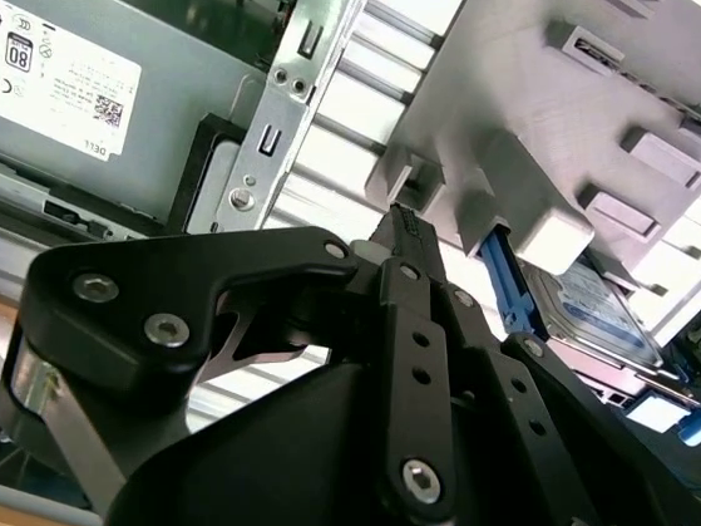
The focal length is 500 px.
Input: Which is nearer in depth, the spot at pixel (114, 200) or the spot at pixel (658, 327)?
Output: spot at pixel (114, 200)
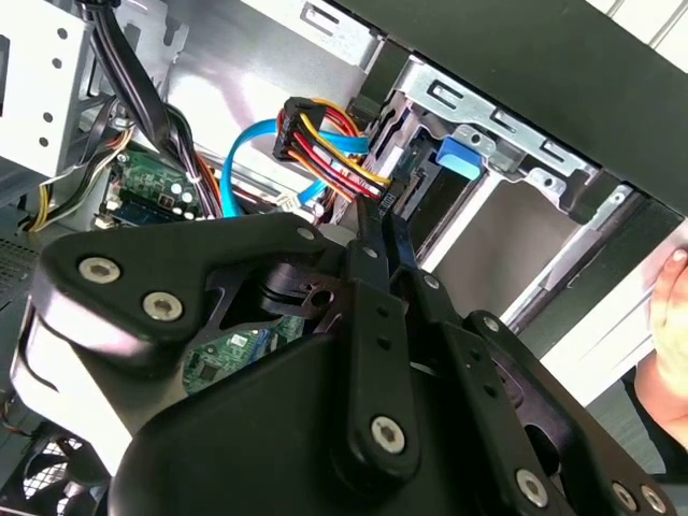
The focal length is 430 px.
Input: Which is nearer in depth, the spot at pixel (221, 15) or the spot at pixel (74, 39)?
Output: spot at pixel (74, 39)
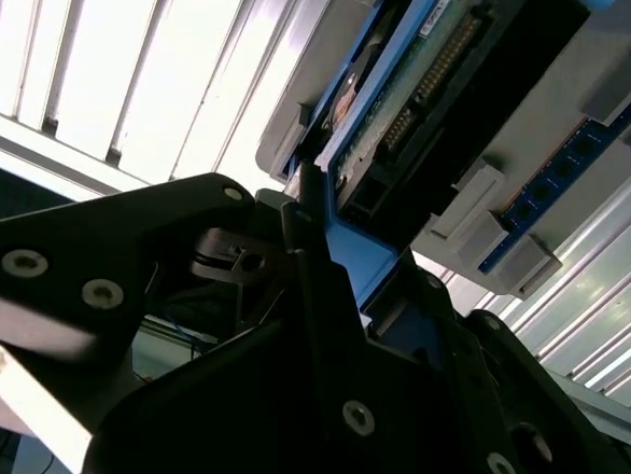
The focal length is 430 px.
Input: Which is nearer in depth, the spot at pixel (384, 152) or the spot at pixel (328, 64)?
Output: spot at pixel (384, 152)
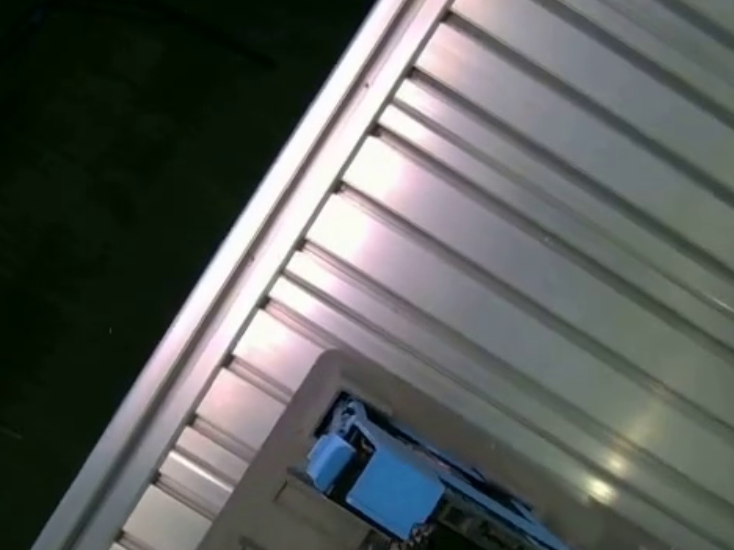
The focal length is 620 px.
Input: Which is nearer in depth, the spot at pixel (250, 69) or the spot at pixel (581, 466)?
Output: spot at pixel (581, 466)
